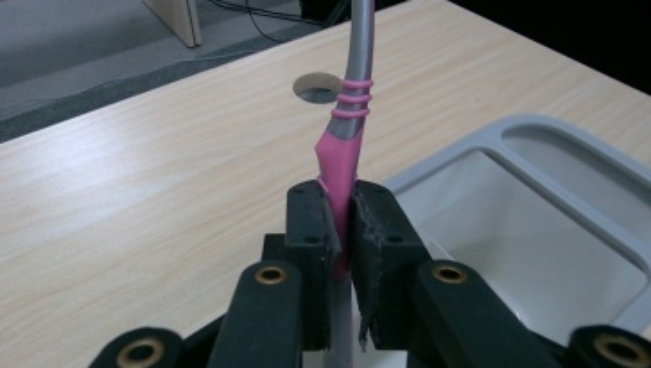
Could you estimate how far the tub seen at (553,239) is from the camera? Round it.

The depth is 16 cm.

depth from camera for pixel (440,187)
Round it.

Roughly 16 cm.

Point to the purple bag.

I can't spot any purple bag.

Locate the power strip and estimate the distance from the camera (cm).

I can't see the power strip here.

